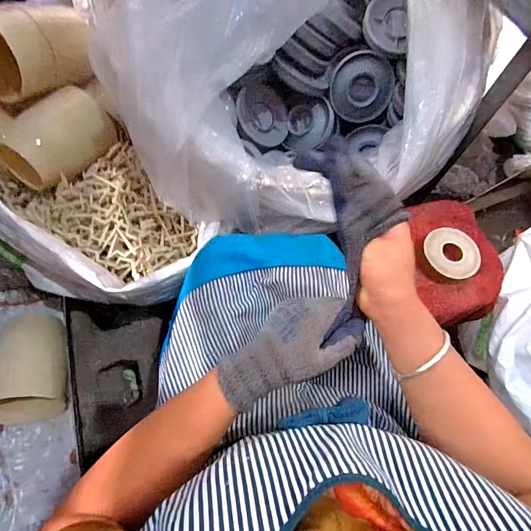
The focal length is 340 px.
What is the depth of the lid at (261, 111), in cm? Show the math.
Opposite edges: (262, 83), (262, 147)
Real span ~ 14.5 cm
Span in pixels = 147 - 83 = 64 px
Depth = focal length * real span / span in pixels = 340 * 14.5 / 64 = 77.0 cm
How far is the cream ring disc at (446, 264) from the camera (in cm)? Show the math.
Opposite edges: (423, 252), (480, 252)
Real span ~ 10.2 cm
Span in pixels = 480 - 423 = 57 px
Depth = focal length * real span / span in pixels = 340 * 10.2 / 57 = 60.8 cm
